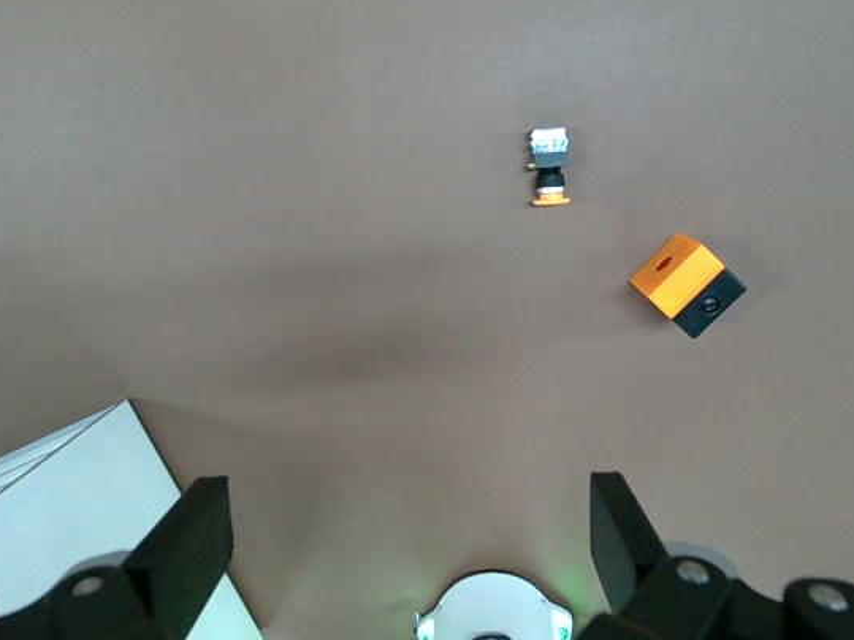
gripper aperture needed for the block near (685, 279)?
about 9 centimeters

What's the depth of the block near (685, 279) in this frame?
about 58 centimeters

